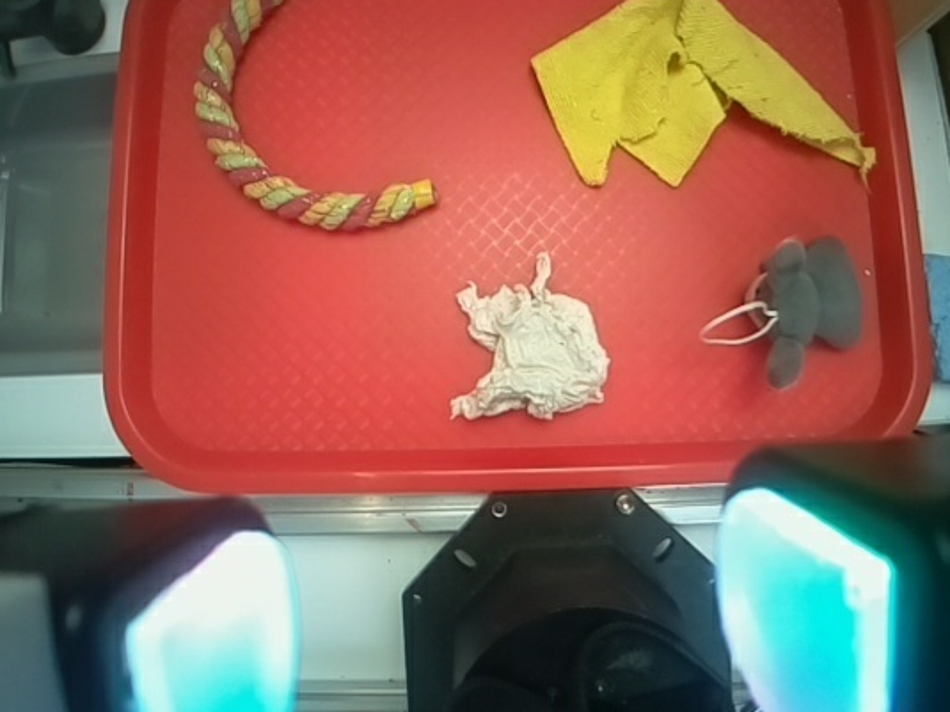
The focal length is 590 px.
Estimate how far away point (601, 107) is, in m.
0.30
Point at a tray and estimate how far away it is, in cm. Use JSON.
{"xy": [327, 425], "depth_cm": 29.4}
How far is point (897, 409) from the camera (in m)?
0.28
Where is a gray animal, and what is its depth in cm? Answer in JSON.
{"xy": [805, 302], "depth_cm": 26.3}
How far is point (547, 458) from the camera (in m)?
0.29
